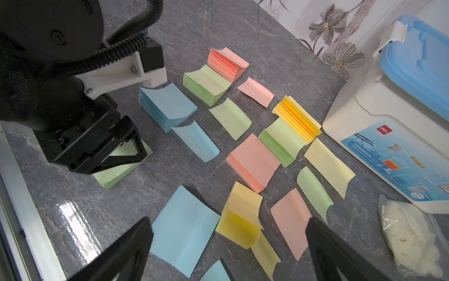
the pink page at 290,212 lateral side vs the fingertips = Right.
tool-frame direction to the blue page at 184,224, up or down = Down.
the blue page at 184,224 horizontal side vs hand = Left.
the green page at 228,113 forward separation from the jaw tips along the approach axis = 27 cm.
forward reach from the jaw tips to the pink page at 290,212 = 13 cm.
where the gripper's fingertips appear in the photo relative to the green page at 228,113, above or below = Below.
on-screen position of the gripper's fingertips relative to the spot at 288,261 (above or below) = Above.
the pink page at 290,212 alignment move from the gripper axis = Right 11 cm, down 15 cm.
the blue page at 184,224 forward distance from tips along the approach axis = 8 cm.
